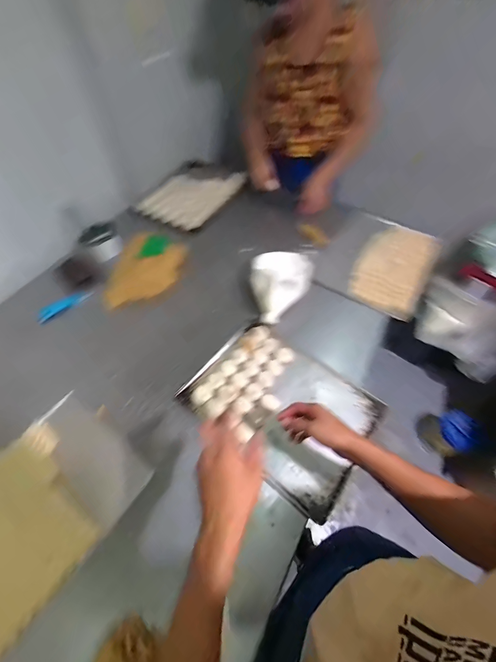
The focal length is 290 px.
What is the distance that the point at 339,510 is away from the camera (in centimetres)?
137.2

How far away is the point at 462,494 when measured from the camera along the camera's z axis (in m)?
0.43

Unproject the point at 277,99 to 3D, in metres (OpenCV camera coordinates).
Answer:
(0.121, -0.966, 1.202)

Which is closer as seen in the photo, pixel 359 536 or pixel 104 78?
pixel 359 536

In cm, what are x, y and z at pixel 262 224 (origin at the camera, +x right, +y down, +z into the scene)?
(8.2, -61.6, 167.0)

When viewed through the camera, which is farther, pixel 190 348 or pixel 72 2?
pixel 72 2

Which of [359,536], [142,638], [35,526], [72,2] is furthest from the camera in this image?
[72,2]

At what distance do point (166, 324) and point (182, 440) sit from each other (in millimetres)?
342

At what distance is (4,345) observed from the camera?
0.72 m

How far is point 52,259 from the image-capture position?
1088 millimetres

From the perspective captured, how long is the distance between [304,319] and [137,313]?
4.090 feet

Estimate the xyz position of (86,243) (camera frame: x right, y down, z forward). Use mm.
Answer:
(-617, -334, 1098)

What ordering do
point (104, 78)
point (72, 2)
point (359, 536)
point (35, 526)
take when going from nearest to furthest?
point (35, 526) < point (359, 536) < point (72, 2) < point (104, 78)

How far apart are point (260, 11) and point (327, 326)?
1.46m

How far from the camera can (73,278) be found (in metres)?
1.04

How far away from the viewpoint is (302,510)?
2.106 ft

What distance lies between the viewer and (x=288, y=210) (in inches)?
58.49

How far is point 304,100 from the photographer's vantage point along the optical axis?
3.699ft

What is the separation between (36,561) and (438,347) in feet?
5.53

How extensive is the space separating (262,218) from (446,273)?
1003 mm

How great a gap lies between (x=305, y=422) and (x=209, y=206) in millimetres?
1077

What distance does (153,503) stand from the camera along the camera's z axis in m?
0.75

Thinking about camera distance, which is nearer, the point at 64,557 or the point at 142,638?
the point at 142,638
